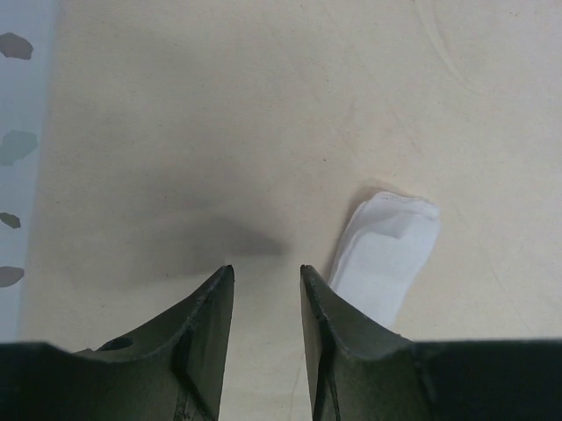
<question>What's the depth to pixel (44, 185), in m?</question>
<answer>That's 0.123 m.</answer>
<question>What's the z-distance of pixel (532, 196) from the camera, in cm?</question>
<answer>About 18.5 cm.</answer>
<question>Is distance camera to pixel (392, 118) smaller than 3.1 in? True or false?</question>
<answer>false</answer>
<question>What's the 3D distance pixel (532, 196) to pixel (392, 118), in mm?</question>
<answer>Close to 102 mm.</answer>
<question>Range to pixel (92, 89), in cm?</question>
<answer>Pixel (92, 89) sits about 11.5 cm away.</answer>
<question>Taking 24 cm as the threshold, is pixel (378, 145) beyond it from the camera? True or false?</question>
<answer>false</answer>
